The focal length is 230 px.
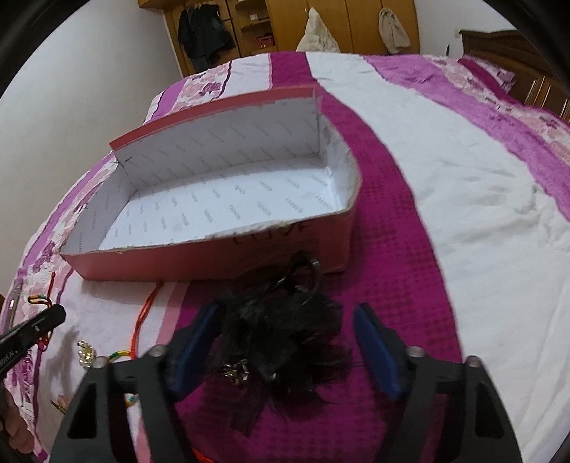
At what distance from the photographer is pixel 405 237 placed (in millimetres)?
146

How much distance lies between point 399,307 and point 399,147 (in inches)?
7.99

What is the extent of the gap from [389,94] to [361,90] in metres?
0.09

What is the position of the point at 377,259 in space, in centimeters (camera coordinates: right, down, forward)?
(6.1, 1.8, 13.9)

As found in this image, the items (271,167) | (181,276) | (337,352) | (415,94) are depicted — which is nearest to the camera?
(337,352)

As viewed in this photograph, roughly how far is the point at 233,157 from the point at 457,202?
0.799ft

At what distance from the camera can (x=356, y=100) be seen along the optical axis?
1.347ft

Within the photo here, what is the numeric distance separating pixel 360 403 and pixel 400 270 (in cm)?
8.5

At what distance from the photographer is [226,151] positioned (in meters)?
0.25

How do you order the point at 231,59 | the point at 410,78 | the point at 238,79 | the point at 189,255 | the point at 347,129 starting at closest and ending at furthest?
1. the point at 189,255
2. the point at 347,129
3. the point at 410,78
4. the point at 238,79
5. the point at 231,59

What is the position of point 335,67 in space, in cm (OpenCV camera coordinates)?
(22.0, -72.9, 78.2)

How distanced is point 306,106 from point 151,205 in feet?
0.67

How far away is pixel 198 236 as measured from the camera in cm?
18.1

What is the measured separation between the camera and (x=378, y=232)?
15.4 centimetres

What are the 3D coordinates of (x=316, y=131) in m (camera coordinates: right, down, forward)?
(0.034, -0.108, 0.222)

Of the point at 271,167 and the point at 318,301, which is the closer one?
the point at 318,301

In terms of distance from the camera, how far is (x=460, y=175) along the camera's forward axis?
183mm

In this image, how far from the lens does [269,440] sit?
73mm

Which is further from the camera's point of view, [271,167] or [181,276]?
[271,167]

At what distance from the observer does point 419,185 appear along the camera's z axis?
7.07 inches

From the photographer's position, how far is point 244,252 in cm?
12.3

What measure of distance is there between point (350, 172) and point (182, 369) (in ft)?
0.48

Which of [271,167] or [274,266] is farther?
[271,167]
